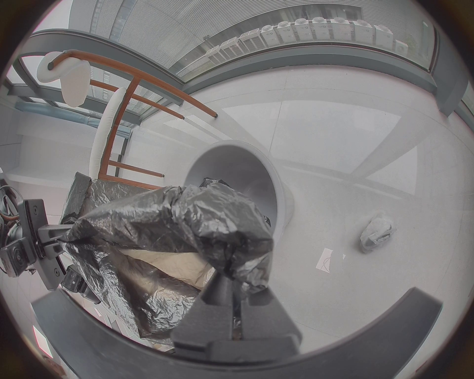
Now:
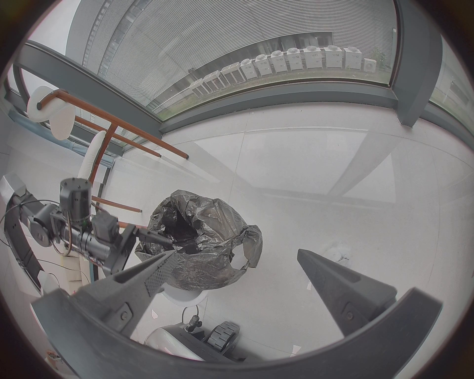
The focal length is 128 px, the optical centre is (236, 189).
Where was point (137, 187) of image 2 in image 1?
[158, 153]
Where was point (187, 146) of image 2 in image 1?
[215, 106]
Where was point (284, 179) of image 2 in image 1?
[331, 140]
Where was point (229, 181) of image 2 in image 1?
[268, 140]
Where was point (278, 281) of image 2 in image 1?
[317, 249]
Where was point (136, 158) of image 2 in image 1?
[154, 126]
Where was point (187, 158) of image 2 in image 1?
[215, 117]
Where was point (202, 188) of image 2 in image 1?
hidden
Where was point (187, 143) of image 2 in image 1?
[215, 102]
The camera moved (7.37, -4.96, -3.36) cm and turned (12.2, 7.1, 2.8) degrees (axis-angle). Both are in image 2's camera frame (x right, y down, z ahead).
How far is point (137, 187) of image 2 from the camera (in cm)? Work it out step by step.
Match in image 1: (158, 153)
Lens distortion: too large to triangulate
Depth ≈ 90.3 cm
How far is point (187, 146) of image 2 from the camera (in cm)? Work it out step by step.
Match in image 1: (215, 106)
Lens distortion: too large to triangulate
Depth ≈ 68.6 cm
